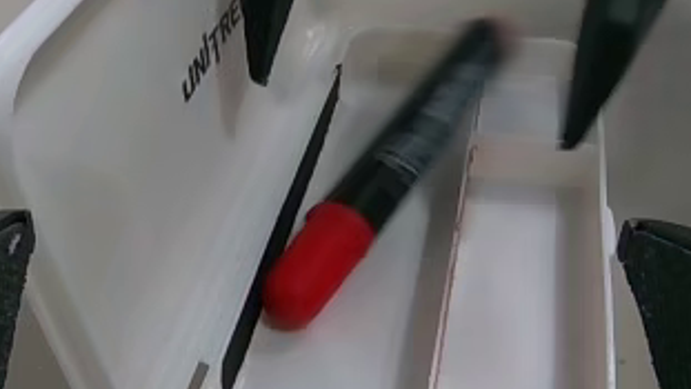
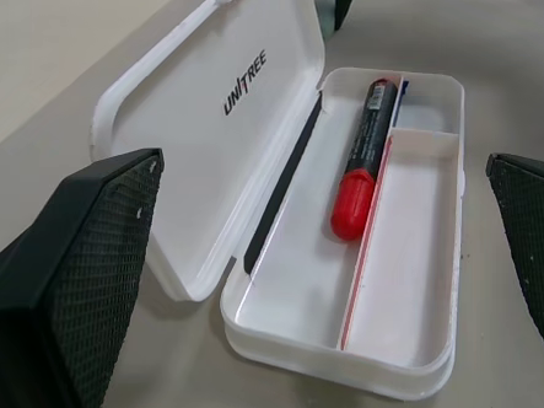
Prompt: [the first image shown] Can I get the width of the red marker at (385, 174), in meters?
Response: Around 0.016 m across.

